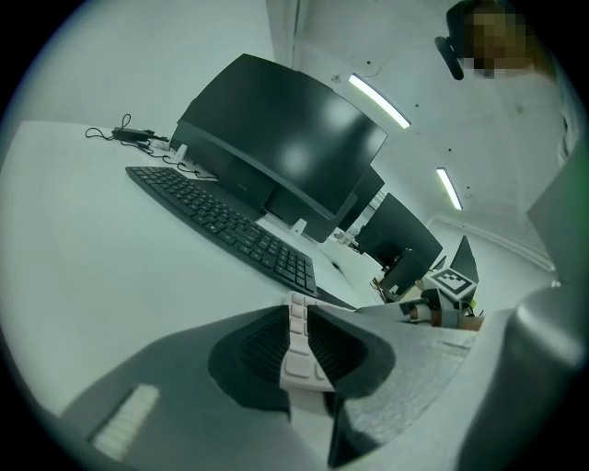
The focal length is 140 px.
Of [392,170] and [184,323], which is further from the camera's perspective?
[392,170]

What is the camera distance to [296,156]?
0.992 ft

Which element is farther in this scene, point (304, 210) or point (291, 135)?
point (304, 210)

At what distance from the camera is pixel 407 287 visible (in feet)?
2.000

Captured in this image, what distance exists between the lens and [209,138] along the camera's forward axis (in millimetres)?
275

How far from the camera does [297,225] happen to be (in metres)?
0.501

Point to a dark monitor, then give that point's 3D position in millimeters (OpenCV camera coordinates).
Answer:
(284, 147), at (-25, -209, 296)

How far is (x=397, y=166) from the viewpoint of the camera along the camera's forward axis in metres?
2.430

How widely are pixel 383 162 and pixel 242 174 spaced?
10.574 feet

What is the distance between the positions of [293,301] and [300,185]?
25.5 centimetres

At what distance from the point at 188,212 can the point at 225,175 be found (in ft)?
0.850

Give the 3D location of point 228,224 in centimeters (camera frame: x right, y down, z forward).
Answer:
(-11.0, -2.0, 21.7)

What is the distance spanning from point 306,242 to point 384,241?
1.758 ft

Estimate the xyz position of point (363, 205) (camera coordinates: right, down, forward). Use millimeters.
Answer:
(354, -158, 677)

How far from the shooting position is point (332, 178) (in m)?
0.320

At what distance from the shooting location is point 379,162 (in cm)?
248.3

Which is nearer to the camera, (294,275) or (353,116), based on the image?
(294,275)

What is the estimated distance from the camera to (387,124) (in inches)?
75.70
